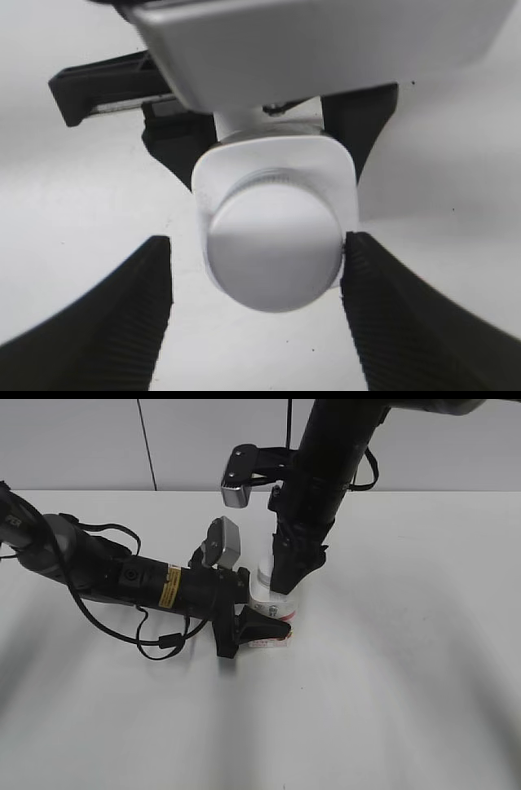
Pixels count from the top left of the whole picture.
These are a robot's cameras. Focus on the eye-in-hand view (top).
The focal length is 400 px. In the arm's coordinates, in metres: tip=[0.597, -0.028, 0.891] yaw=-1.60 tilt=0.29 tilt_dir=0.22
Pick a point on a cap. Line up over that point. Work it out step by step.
Cap: at (274, 253)
Where the gripper would land: (258, 264)
Offset right in the image ≈ 0.005 m
Offset up in the image ≈ 0.009 m
Image right, in the arm's axes = (cos(yaw), sin(yaw)) = (cos(-1.60), sin(-1.60)) = (-0.029, -1.000)
Image up, in the arm's axes = (-sin(yaw), cos(yaw)) = (1.000, -0.029)
Move = offset right × image right + offset up × image up = 0.005 × (-0.029, -1.000) + 0.009 × (1.000, -0.029) = (0.009, -0.005) m
Goal = tip + move = (0.597, -0.028) + (0.009, -0.005) = (0.606, -0.033) m
Distance to move = √(0.009² + (-0.005)²) = 0.010 m
Lined up before moving (within 0.02 m)? 0.010 < 0.02, so yes
